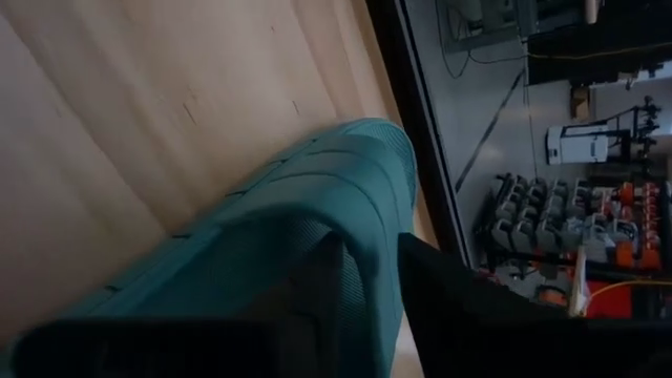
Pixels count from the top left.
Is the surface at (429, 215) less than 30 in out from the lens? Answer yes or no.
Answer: Yes.
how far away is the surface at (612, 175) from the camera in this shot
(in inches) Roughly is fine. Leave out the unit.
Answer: 188
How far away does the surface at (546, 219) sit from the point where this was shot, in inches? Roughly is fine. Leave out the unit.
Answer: 112
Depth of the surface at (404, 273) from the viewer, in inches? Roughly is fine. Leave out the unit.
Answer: 4
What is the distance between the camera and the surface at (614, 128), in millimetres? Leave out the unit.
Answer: 4727
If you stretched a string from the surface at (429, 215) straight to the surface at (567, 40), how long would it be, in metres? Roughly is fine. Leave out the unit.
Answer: 5.10
